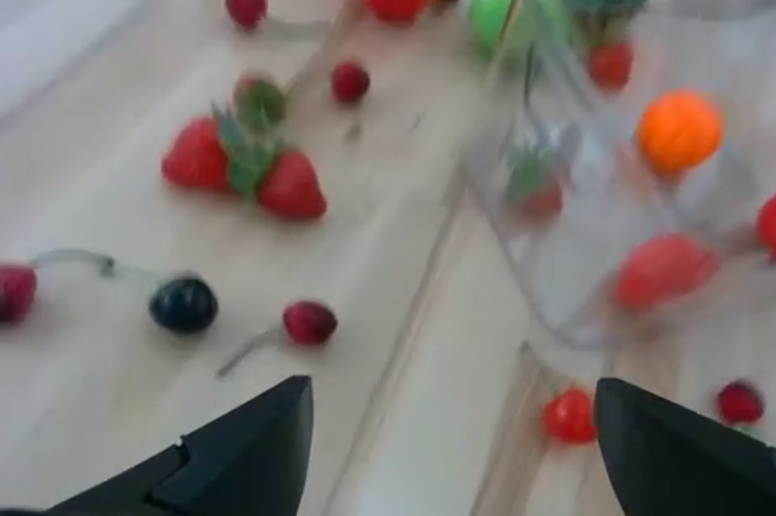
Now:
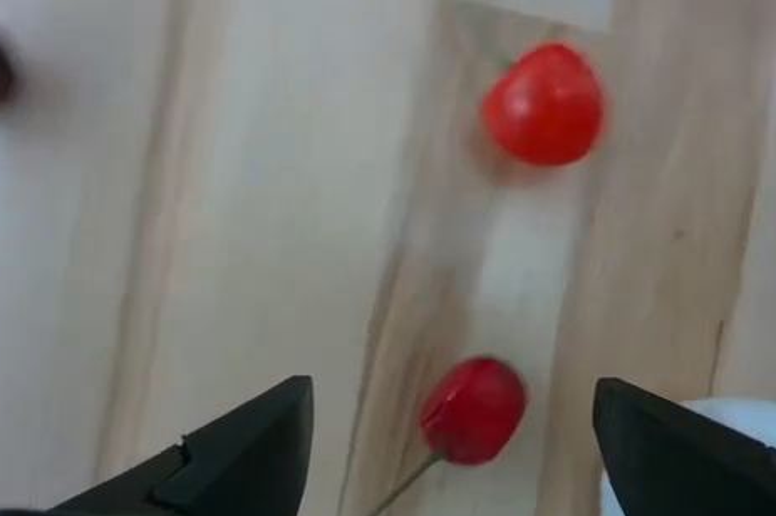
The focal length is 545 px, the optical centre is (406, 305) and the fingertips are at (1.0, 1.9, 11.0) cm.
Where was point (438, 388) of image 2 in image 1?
out of view
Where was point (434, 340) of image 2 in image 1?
out of view
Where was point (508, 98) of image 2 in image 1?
[557, 409]
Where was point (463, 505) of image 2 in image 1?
out of view
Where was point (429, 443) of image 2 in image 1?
out of view
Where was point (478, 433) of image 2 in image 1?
out of view
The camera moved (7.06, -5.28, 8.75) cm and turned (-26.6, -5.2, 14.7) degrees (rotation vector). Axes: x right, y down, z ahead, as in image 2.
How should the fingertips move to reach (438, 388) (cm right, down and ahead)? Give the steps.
Match in image 1: out of view, so can't triangulate
Estimated depth ≈ 12.2 cm
Right of the camera = (x - centre x) × depth / focal length = (438 - 406) × 12.2 / 545 = 0.7 cm
Down from the camera = (y - centre y) × depth / focal length = (388 - 305) × 12.2 / 545 = 1.9 cm
Offset = (right, down, depth) - fingertips = (0.7, 1.9, 12.2) - (1.0, 1.9, 11.0) = (-0.3, 0.0, 1.2) cm
Between the fingers? maybe
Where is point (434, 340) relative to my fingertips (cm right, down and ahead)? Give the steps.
Match in image 1: out of view, so can't triangulate
Estimated depth ≈ 12.8 cm
Right of the camera = (x - centre x) × depth / focal length = (434 - 406) × 12.8 / 545 = 0.7 cm
Down from the camera = (y - centre y) × depth / focal length = (340 - 305) × 12.8 / 545 = 0.8 cm
Offset = (right, down, depth) - fingertips = (0.7, 0.8, 12.8) - (1.0, 1.9, 11.0) = (-0.3, -1.1, 1.8) cm
Between the fingers? no
